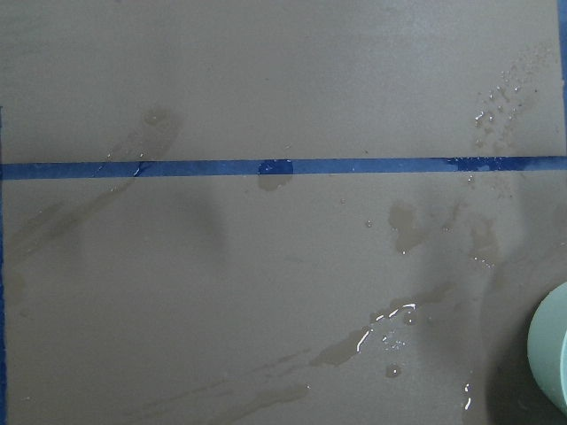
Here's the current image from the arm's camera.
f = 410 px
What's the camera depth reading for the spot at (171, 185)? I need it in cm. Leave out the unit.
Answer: 26.6
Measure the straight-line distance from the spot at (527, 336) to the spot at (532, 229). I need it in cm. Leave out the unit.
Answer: 7.7
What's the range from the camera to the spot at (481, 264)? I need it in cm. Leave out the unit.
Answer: 29.3
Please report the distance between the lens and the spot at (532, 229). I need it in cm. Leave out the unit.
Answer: 29.9
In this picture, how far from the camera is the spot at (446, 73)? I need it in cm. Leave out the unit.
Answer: 29.3
